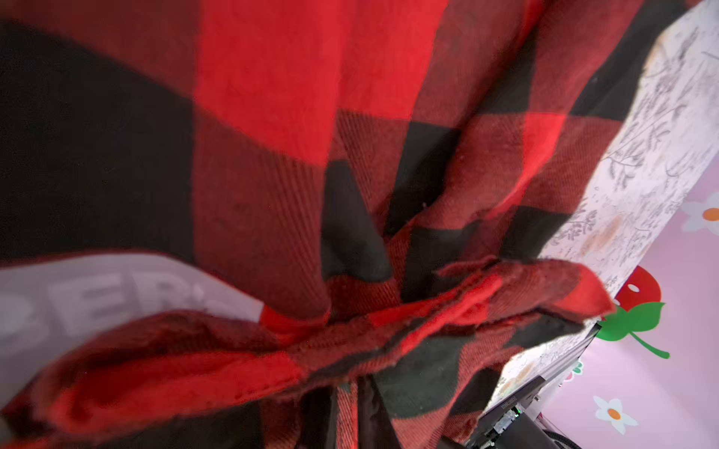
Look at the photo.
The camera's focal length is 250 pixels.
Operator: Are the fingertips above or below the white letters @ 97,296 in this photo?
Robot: below
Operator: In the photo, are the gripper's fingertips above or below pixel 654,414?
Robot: above
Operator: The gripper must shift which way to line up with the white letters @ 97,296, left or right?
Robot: left
